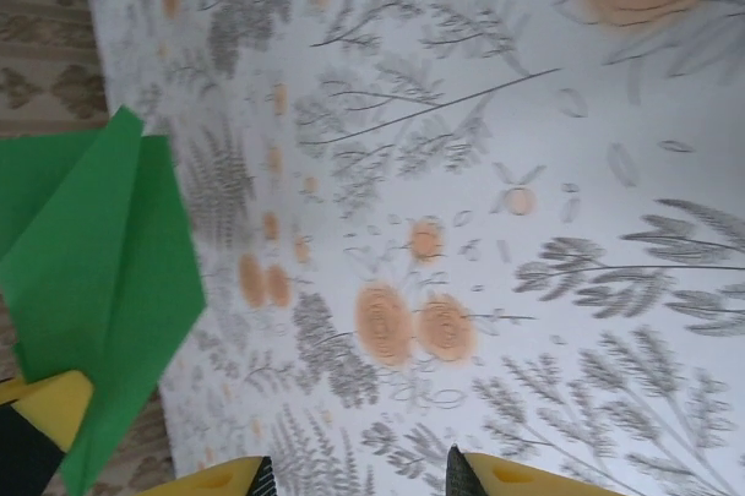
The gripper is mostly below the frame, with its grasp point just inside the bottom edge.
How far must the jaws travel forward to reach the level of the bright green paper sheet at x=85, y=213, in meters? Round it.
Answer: Looks like 0.17 m.
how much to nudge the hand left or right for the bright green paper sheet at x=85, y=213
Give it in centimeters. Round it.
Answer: 14 cm left, roughly.
